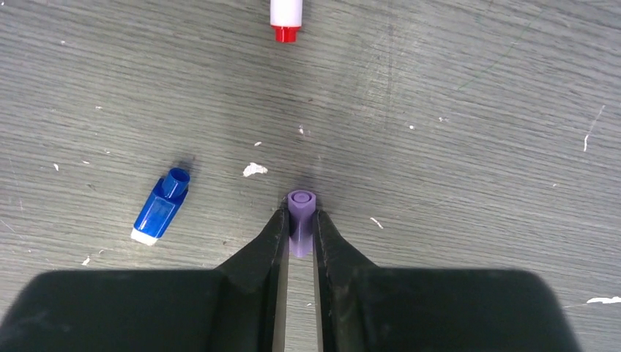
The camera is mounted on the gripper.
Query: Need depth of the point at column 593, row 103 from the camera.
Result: 0.125 metres
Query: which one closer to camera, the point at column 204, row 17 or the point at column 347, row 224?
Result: The point at column 204, row 17
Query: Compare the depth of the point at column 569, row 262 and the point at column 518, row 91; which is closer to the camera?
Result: The point at column 518, row 91
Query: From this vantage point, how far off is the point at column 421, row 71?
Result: 0.116 metres
